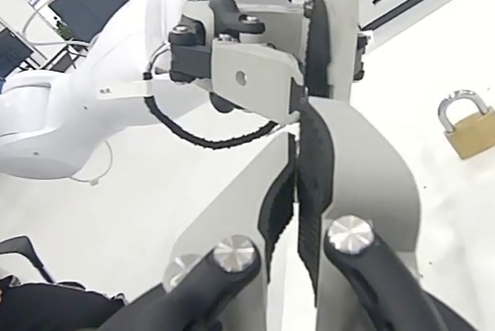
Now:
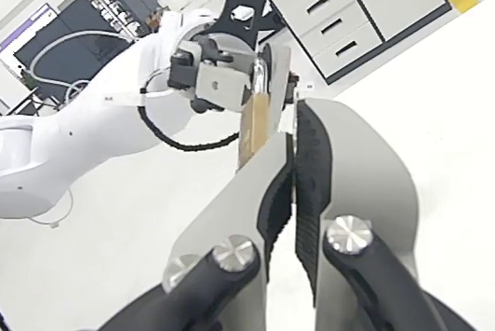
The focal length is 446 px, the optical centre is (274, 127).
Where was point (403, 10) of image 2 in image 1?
out of view
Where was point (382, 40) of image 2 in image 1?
out of view
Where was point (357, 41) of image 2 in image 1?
out of view
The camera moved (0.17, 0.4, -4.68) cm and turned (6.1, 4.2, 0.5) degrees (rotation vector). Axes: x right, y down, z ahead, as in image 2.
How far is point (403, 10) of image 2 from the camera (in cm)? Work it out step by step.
In image 1: out of view, so can't triangulate
Depth by eye ≈ 217.7 cm
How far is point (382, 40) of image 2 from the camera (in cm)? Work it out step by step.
In image 1: out of view, so can't triangulate
Depth by eye ≈ 227.1 cm
